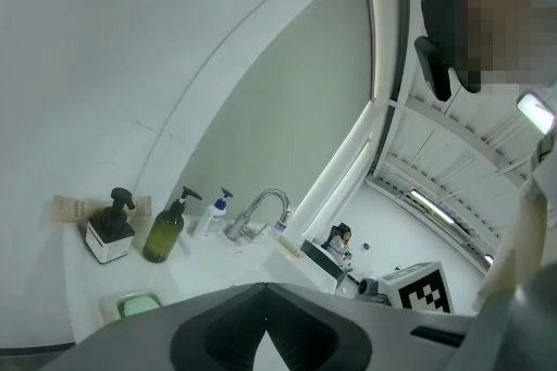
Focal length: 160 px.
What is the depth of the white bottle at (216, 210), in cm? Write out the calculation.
Physical span ≈ 15.5 cm
Endpoints: (201, 237), (228, 191)
Apparent span = √((228 − 201)² + (237 − 191)²) = 53 px
Distance from the camera = focal length × physical span ÷ apparent span = 160 × 15.5 ÷ 53 = 46.8 cm
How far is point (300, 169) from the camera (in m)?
1.154
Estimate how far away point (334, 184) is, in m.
1.719
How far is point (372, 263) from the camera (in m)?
3.599
